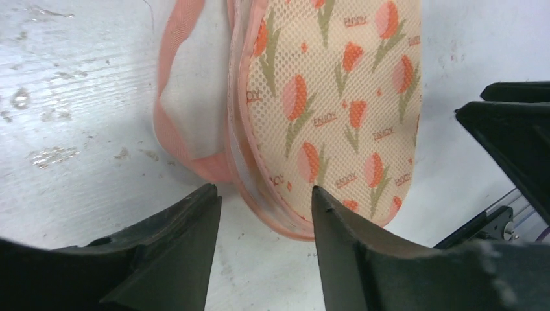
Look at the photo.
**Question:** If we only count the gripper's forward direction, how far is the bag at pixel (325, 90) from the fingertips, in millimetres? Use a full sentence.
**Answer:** Only counting the approach direction, the bag at pixel (325, 90) is forward of the fingertip plane by 84 millimetres.

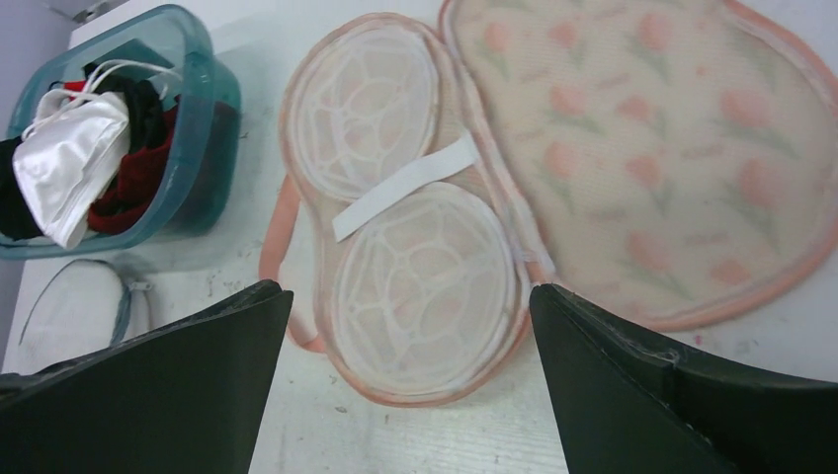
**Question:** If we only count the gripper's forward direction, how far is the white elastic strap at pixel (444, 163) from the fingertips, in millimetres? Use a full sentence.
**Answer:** Only counting the approach direction, the white elastic strap at pixel (444, 163) is forward of the fingertip plane by 164 millimetres.

